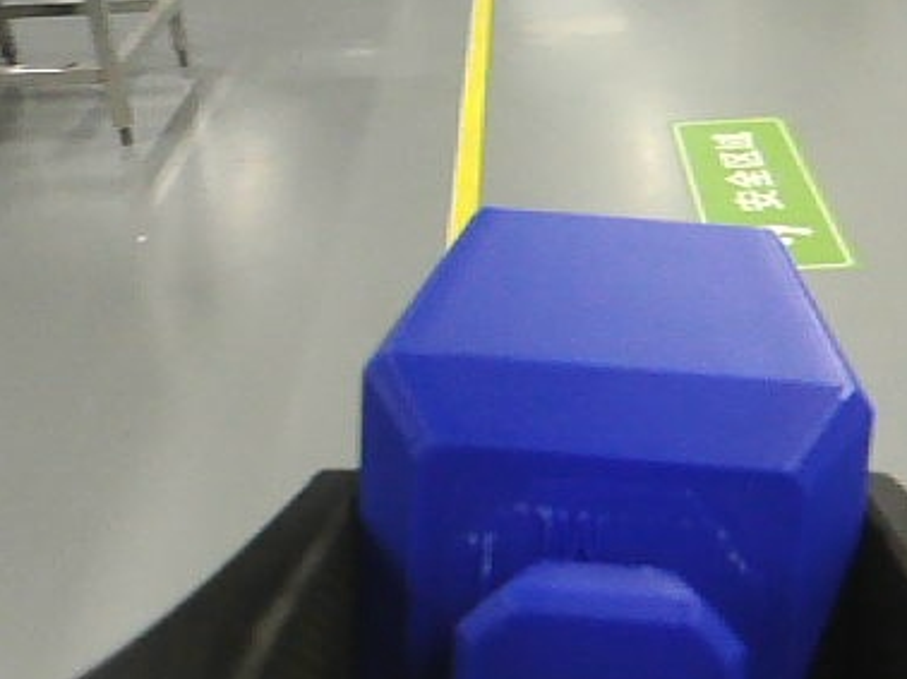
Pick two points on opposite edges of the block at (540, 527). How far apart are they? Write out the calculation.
True span ≈ 4.5 cm
Edges: (359, 513), (857, 552)
Span in the image = √((857 - 359)² + (552 - 513)²) = 500 px
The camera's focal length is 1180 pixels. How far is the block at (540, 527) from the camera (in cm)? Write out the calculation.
Depth = focal length · true span / span in the image = 1180 · 4.5 / 500 = 10.6 cm
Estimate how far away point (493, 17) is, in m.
3.66
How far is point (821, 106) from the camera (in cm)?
294.9
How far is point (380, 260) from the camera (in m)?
2.28
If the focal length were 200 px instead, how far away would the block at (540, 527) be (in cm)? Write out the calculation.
Depth = focal length · true span / span in the image = 200 · 4.5 / 500 = 1.8 cm
